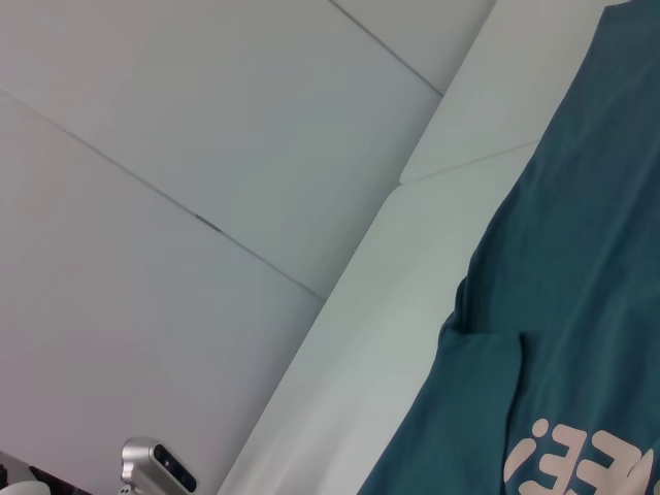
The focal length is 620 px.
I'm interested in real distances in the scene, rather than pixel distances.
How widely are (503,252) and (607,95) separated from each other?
172mm

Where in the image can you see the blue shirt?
(576,299)

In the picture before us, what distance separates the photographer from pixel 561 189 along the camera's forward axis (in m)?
0.556

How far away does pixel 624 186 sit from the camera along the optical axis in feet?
1.596

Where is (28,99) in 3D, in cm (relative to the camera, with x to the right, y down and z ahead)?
(-41.1, -20.2, 84.3)

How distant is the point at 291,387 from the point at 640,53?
569 millimetres

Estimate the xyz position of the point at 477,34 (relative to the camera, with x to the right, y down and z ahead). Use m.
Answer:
(0.244, -0.371, 1.082)

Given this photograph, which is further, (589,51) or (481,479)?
(589,51)

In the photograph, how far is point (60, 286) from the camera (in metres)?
0.846

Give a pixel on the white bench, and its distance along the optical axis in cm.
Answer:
(414, 299), 69.2 cm

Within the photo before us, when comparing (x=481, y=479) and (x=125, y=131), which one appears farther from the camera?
(x=125, y=131)

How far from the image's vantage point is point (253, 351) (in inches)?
37.07

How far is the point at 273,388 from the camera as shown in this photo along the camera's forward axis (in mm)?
947

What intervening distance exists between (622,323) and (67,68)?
0.769 metres

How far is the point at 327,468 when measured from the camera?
25.12 inches

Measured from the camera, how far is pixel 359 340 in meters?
0.750

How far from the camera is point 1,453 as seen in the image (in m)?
0.814

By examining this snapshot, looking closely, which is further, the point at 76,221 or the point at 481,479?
the point at 76,221

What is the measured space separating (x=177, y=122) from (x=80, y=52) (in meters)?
0.154
